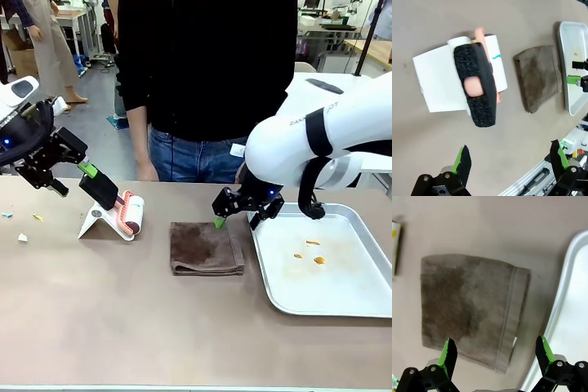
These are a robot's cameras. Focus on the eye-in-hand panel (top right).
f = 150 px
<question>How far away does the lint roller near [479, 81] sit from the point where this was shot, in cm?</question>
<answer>About 13.2 cm</answer>
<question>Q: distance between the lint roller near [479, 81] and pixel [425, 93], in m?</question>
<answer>About 0.152 m</answer>
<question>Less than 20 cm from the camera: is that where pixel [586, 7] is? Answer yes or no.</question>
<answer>No</answer>
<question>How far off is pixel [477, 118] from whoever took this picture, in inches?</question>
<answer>About 5.6 in</answer>
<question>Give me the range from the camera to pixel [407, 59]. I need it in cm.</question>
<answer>About 22.2 cm</answer>
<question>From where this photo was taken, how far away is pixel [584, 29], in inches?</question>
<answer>About 21.2 in</answer>
